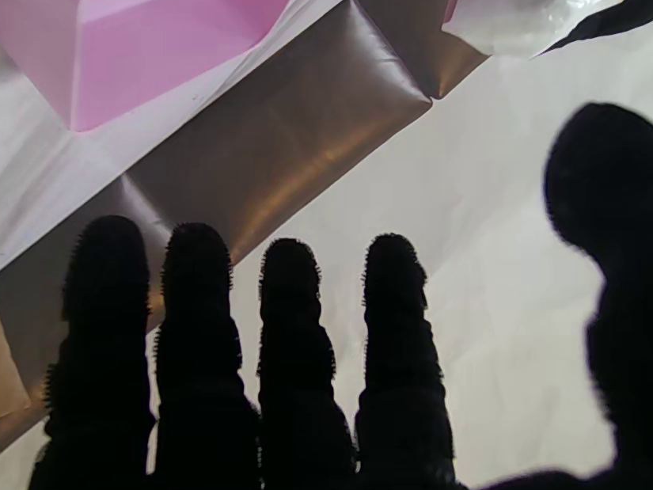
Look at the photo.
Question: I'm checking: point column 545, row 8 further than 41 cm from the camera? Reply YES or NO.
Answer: NO

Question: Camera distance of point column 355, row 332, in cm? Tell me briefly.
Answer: Point column 355, row 332 has a depth from the camera of 59.1 cm.

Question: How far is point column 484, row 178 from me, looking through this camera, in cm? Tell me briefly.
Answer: In this image, the depth of point column 484, row 178 is roughly 64.2 cm.

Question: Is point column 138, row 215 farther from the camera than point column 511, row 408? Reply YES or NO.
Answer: NO

